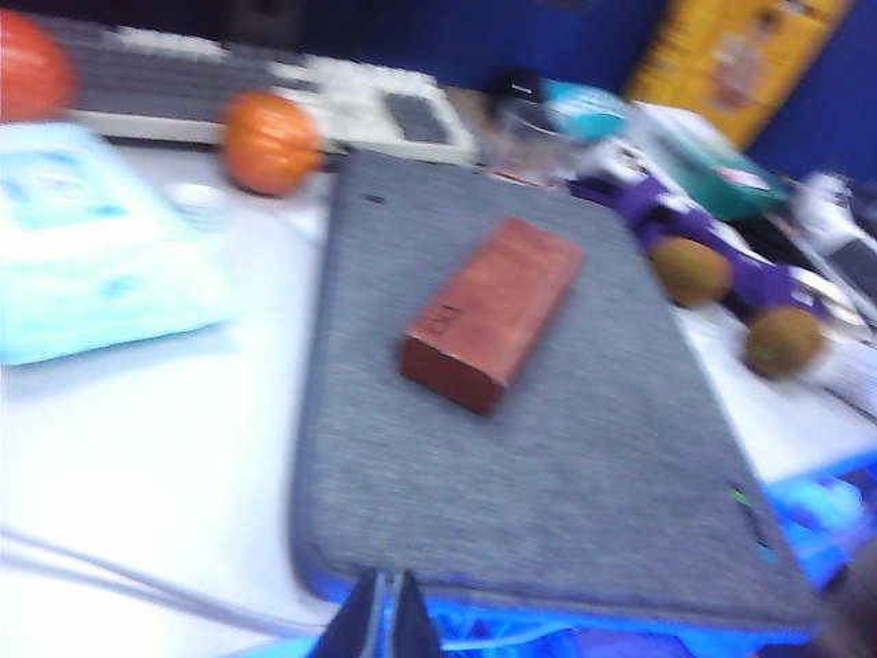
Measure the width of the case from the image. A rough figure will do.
Approximately 67 mm
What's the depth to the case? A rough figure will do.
Approximately 378 mm
